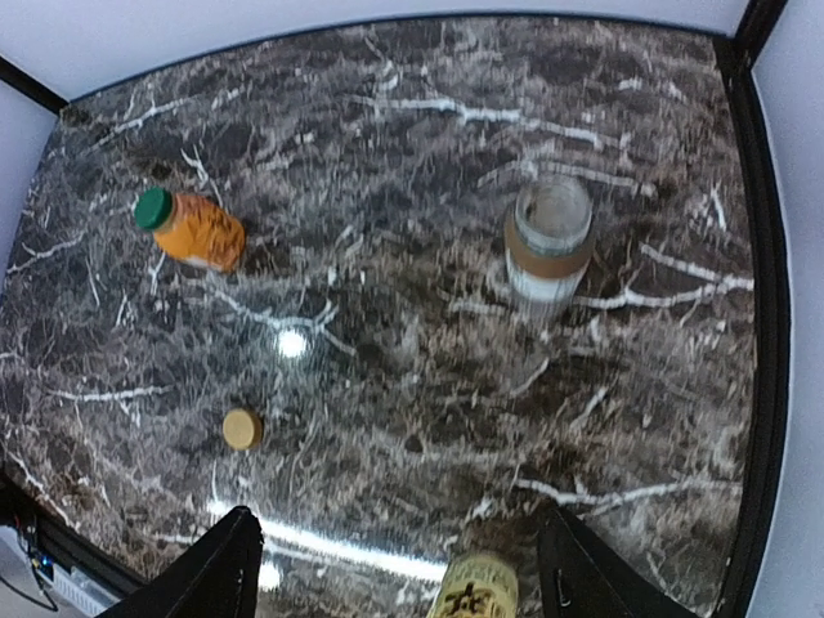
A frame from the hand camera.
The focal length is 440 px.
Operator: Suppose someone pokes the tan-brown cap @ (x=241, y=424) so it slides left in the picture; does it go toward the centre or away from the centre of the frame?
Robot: away from the centre
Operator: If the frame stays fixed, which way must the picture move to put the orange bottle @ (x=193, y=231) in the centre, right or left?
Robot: right
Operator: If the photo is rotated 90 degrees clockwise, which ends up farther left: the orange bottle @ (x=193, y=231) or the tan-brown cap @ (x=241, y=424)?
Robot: the tan-brown cap
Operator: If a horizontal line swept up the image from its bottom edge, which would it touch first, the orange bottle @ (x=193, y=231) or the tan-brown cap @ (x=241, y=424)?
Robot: the tan-brown cap
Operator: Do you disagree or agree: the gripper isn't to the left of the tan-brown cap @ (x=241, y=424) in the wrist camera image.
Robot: agree
